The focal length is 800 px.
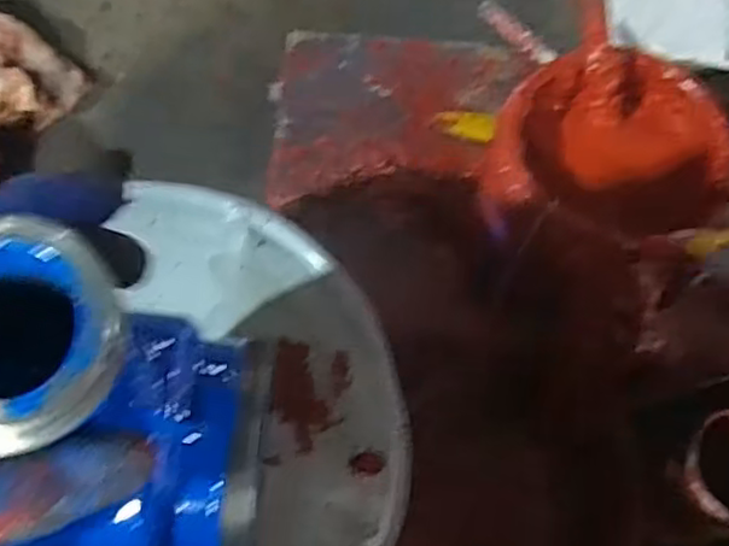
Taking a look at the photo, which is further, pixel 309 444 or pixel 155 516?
pixel 309 444

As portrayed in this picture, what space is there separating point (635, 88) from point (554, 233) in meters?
0.13

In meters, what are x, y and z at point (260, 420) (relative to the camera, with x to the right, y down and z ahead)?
(-0.035, 0.050, 0.262)

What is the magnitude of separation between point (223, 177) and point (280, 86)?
23.9cm

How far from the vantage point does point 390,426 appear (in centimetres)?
41.7

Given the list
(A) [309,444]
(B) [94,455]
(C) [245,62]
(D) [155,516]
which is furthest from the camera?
(C) [245,62]

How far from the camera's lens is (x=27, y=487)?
17.7 centimetres

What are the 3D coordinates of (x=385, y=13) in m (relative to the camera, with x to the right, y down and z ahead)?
(0.016, -0.278, 0.929)

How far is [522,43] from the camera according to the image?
0.71m

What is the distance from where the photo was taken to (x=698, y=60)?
796 millimetres

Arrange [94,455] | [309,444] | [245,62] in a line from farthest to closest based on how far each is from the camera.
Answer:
[245,62], [309,444], [94,455]

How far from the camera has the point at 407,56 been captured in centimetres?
70.3

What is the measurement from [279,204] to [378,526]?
0.31 metres

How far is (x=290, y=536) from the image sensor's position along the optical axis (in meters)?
0.39

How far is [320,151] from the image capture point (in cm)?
65.9

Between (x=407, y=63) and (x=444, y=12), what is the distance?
244 mm

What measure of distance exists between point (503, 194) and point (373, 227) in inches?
5.23

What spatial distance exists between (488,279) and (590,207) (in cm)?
9.8

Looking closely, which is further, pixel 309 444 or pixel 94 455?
pixel 309 444

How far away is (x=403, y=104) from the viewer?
26.98 inches

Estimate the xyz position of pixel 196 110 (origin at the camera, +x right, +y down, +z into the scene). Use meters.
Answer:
(-0.189, -0.178, 0.893)

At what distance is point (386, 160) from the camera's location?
0.66m
